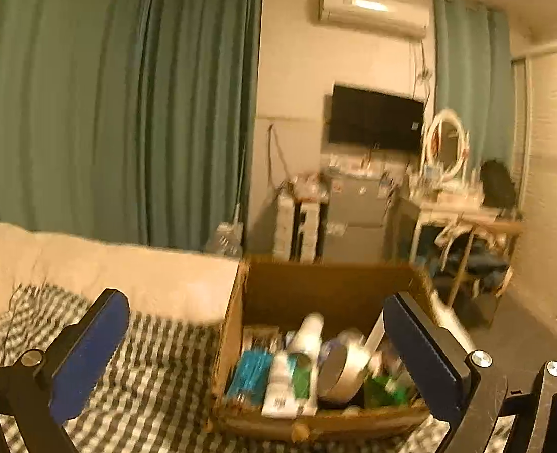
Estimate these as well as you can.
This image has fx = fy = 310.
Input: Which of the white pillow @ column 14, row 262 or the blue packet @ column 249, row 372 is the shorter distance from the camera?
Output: The blue packet.
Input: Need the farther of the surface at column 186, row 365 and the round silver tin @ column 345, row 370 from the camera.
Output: The surface at column 186, row 365.
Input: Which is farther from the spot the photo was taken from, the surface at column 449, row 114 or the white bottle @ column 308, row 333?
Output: The surface at column 449, row 114.
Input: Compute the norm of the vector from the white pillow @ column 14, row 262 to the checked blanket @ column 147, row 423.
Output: 476 millimetres.
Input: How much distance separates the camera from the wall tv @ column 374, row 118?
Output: 1999 millimetres.
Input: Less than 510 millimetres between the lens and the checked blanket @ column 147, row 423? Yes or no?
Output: Yes.
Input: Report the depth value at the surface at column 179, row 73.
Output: 1963 millimetres.
